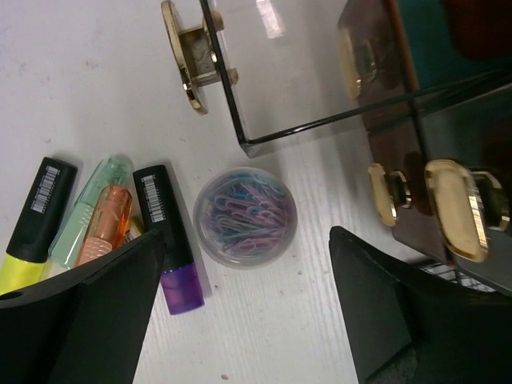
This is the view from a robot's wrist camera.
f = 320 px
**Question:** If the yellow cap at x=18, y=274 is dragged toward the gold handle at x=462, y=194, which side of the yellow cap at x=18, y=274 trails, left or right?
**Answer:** Left

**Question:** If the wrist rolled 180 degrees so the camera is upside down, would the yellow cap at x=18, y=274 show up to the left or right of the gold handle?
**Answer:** Right

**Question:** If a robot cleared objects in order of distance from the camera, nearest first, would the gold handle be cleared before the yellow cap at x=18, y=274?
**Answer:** Yes

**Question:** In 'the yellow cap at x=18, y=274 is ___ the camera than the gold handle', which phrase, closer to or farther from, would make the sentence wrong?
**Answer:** Closer to

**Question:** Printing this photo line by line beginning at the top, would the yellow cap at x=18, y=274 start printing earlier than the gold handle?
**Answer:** No

